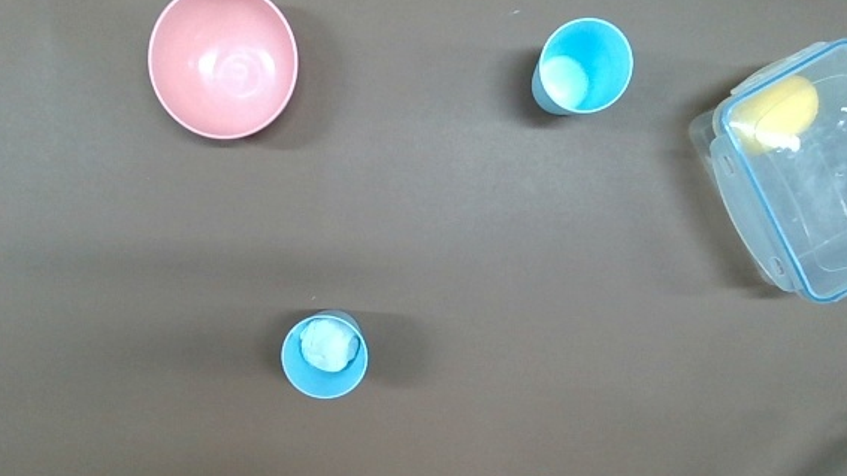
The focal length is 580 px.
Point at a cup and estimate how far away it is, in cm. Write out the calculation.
Pixel: (586, 63)
Opposite edges: (582, 18), (582, 112)
Span in pixels = 112 − 18 = 94 px
Actual span ≈ 8.2 cm
Depth = focal length × actual span / span in pixels = 580 × 8.2 / 94 = 50.6 cm
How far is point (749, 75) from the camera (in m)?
0.542
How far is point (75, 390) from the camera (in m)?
0.607
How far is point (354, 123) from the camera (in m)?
0.560
